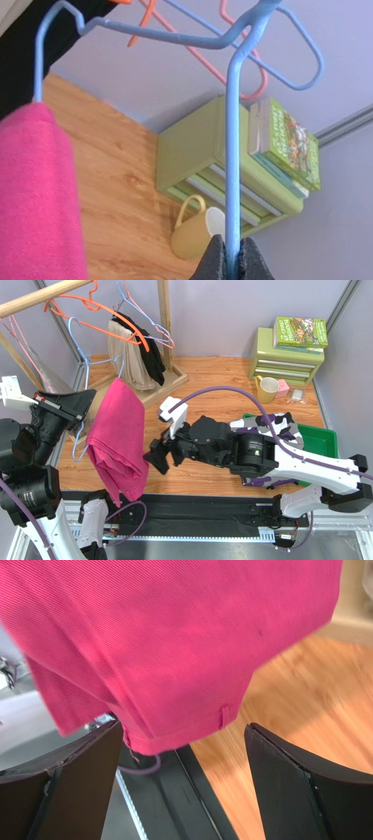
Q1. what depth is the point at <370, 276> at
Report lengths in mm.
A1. 927 millimeters

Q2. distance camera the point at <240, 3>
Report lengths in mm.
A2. 828 millimeters

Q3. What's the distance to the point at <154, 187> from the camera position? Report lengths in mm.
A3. 964 millimeters

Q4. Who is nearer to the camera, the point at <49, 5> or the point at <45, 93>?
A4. the point at <49, 5>

